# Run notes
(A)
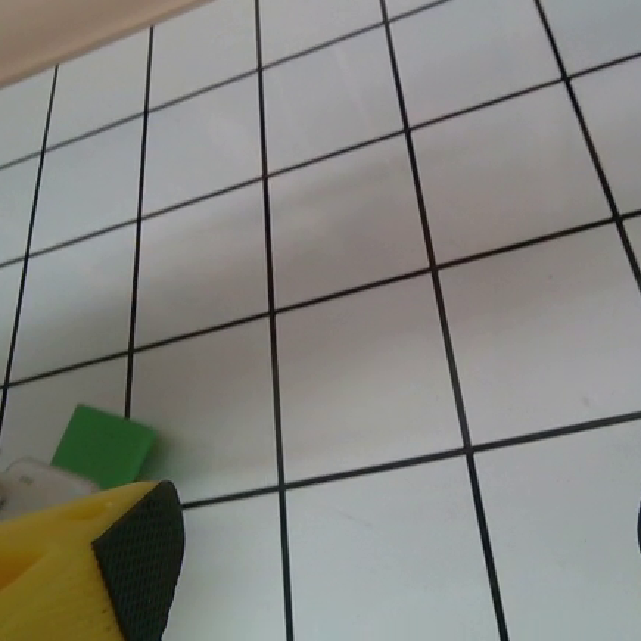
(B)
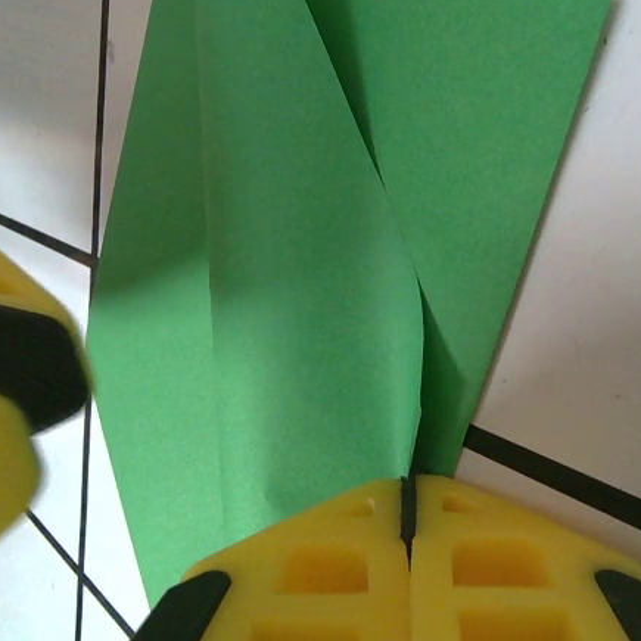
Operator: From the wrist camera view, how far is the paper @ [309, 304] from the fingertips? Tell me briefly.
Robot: 37mm, roughly.
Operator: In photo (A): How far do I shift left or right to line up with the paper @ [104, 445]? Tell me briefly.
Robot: 168mm to the left, roughly.
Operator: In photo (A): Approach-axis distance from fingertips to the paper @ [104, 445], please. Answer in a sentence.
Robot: I'd say 185mm.
